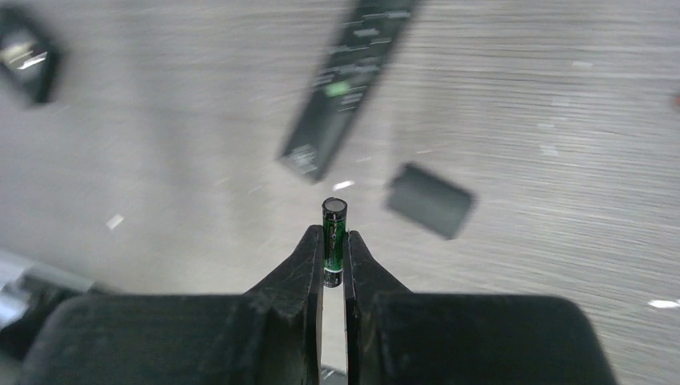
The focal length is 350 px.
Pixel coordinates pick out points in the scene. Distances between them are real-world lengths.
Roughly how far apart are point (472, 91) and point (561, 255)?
0.13m

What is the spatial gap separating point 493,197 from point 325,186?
128 mm

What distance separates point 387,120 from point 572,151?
4.77 inches

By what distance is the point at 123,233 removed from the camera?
40.4 centimetres

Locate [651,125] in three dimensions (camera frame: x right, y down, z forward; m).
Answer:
(0.179, -0.039, 0.199)

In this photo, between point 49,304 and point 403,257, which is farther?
point 49,304

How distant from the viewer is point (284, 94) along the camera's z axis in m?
0.28

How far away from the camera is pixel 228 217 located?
33.7 centimetres

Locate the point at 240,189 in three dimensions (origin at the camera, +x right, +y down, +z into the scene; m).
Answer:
(-0.094, -0.004, 0.321)

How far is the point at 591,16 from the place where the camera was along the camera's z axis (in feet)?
0.64

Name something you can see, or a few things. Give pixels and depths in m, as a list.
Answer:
- dark green battery (334, 233): 0.126 m

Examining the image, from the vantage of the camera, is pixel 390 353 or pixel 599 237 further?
pixel 599 237

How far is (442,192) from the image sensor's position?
24.9 cm

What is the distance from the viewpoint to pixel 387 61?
22.8cm

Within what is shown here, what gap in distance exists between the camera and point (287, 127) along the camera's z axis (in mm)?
284

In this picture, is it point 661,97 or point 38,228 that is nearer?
point 661,97

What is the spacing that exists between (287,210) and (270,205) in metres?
0.02

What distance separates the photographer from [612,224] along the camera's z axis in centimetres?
22.1
